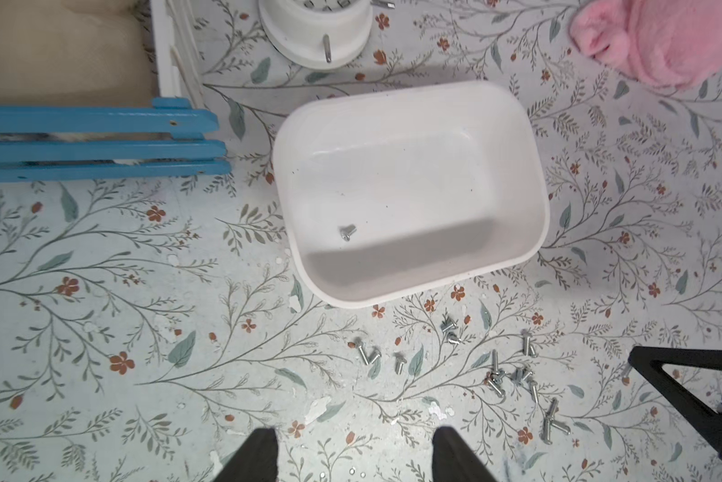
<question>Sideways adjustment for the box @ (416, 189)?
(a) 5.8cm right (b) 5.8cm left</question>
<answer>(a)</answer>
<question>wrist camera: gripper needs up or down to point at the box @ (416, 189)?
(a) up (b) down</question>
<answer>(a)</answer>
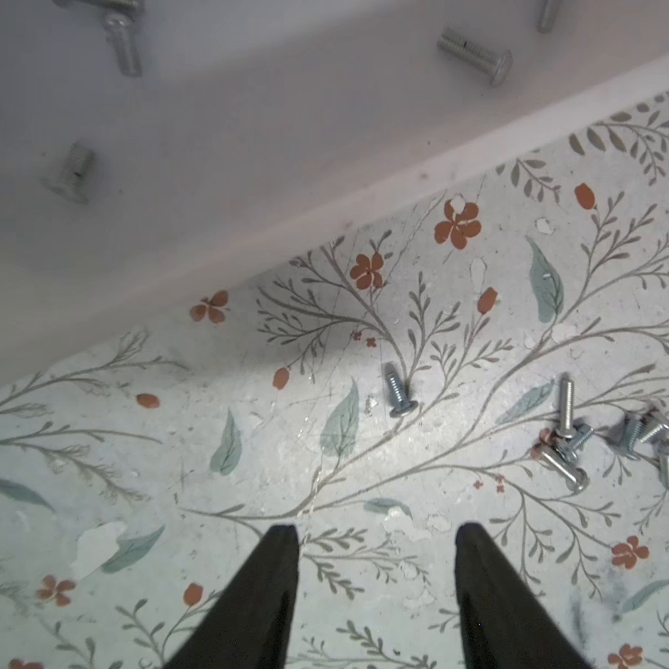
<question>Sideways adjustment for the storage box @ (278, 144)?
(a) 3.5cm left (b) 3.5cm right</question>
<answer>(a)</answer>
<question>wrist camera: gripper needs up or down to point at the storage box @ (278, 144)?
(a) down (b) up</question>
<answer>(b)</answer>
